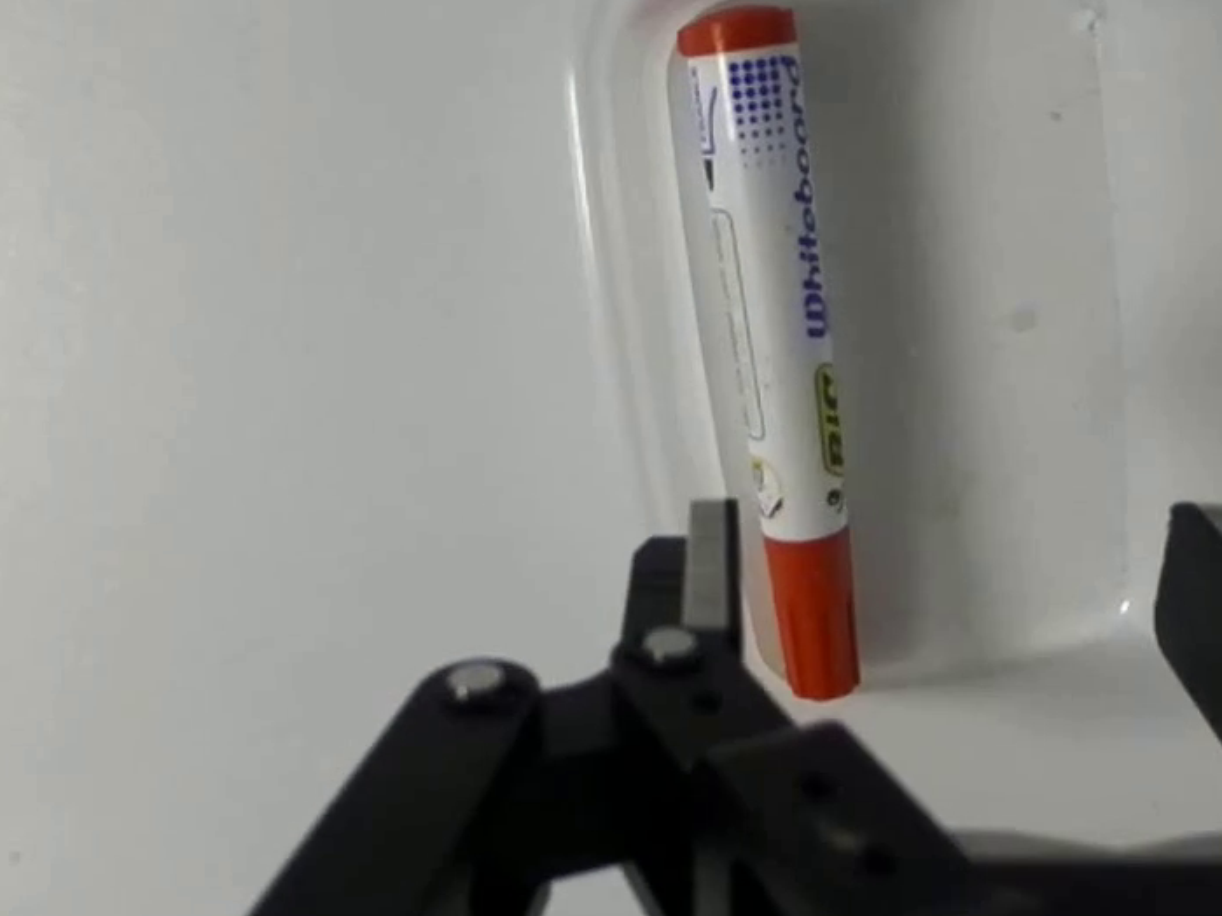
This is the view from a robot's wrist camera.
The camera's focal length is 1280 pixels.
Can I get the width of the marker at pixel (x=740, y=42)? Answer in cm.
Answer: I'd estimate 2 cm.
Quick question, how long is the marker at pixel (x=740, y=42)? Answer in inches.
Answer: My estimate is 5 in.
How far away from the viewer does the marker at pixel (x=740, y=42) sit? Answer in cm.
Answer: Close to 22 cm.
